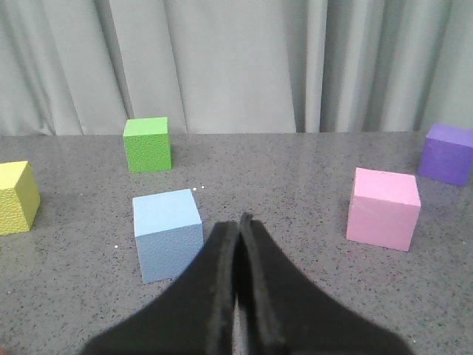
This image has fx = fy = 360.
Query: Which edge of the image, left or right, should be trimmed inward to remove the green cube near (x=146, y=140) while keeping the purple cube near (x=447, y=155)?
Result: left
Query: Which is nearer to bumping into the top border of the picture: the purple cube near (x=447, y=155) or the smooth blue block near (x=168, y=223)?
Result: the purple cube
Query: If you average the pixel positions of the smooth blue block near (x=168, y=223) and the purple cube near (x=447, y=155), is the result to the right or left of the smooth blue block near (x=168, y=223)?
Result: right
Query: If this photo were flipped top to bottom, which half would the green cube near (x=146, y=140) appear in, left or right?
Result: left
